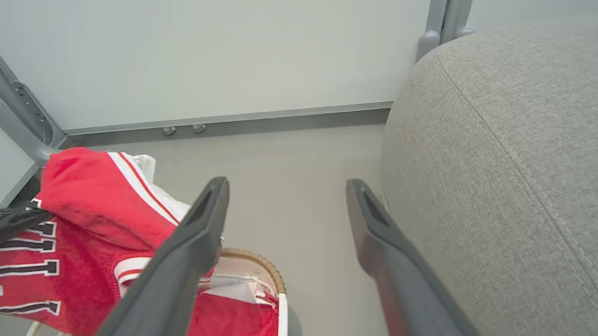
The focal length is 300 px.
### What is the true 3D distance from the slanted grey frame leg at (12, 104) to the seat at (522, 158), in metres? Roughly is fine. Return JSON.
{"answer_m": 0.94}

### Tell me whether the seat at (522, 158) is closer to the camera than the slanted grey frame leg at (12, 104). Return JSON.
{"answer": true}

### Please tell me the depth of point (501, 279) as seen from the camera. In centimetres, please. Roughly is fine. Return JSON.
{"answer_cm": 20}

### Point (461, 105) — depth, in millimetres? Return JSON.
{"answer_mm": 282}

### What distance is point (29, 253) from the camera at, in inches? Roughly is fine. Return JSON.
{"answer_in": 8}

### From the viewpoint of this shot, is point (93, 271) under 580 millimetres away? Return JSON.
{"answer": true}

